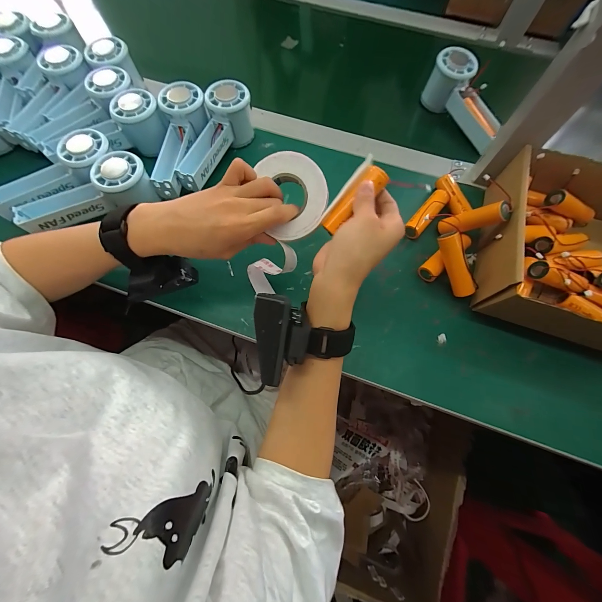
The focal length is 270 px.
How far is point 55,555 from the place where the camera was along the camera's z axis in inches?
4.66

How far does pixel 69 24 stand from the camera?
394 millimetres

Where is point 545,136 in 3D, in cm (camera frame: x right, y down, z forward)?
(26.1, -17.5, 28.6)

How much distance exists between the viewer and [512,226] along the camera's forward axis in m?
0.28

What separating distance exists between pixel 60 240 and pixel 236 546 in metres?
0.31

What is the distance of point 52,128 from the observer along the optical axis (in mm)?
353

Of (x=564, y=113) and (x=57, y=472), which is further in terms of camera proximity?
(x=564, y=113)

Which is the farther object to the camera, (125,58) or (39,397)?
(125,58)

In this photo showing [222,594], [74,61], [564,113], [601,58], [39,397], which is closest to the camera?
[222,594]

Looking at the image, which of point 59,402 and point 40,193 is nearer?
point 59,402

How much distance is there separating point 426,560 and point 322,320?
0.77 m

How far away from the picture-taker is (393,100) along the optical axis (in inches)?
32.52

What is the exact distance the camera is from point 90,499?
150 millimetres

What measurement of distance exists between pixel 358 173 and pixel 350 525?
0.74m

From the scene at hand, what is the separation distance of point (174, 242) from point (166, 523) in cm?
19.7

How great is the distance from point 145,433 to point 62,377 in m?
0.07

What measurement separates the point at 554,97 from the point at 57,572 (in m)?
0.49

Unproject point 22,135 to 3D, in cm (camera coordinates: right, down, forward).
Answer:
(-35.6, -21.1, 34.3)

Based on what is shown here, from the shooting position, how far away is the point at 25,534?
12.4cm

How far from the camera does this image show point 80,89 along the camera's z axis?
14.89 inches

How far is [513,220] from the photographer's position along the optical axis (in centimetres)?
27.6

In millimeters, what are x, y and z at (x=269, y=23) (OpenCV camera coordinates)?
(-76, -671, 648)

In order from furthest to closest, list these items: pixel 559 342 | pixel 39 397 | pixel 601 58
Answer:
pixel 559 342
pixel 601 58
pixel 39 397
